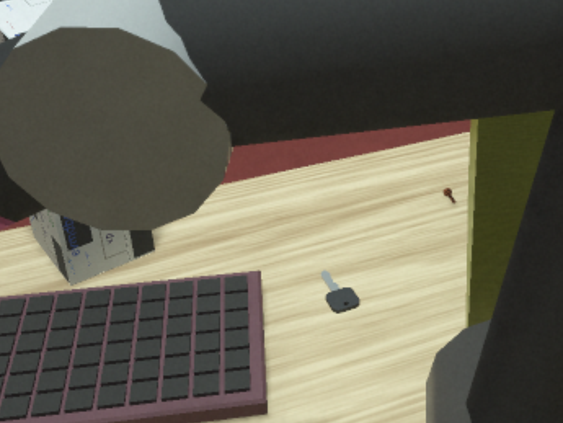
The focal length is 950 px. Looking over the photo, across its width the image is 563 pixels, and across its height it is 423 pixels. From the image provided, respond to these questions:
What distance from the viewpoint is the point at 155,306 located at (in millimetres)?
687

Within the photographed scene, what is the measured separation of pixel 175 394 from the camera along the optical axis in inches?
24.29

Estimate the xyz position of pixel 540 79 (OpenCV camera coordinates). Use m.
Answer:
(0.081, -0.041, 0.290)

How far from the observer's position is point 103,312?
0.69 m

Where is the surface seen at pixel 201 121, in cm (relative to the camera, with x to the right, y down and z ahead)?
(-2.9, -3.3, 35.8)

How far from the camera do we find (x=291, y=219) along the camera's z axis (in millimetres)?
786

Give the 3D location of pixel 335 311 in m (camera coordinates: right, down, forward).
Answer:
(0.039, 0.071, 0.689)

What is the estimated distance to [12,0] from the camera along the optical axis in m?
0.68

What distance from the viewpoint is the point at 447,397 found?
1.376 ft

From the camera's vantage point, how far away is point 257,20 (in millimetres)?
334

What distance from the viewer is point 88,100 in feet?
1.18

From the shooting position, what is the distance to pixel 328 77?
0.32 meters
